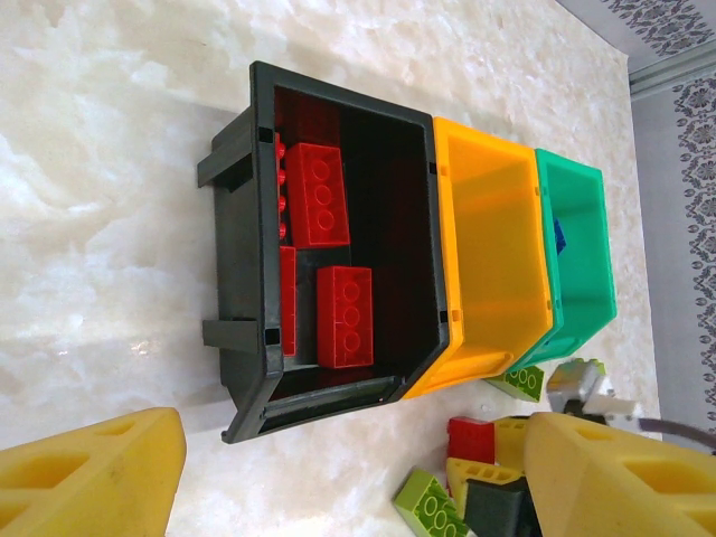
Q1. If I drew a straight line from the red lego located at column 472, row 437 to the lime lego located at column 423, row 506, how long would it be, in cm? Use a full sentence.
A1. The distance from the red lego located at column 472, row 437 to the lime lego located at column 423, row 506 is 7 centimetres.

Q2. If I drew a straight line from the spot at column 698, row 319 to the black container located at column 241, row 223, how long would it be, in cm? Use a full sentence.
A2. The distance from the spot at column 698, row 319 to the black container located at column 241, row 223 is 78 centimetres.

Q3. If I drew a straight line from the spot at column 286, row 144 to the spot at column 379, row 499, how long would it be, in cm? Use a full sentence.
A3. The distance from the spot at column 286, row 144 to the spot at column 379, row 499 is 25 centimetres.

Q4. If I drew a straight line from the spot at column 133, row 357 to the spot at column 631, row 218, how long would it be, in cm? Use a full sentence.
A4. The distance from the spot at column 133, row 357 to the spot at column 631, row 218 is 71 centimetres.

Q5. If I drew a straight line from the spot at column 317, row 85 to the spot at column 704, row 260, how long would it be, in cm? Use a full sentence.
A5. The distance from the spot at column 317, row 85 to the spot at column 704, row 260 is 75 centimetres.

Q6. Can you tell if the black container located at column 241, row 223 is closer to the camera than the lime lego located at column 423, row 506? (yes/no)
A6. yes

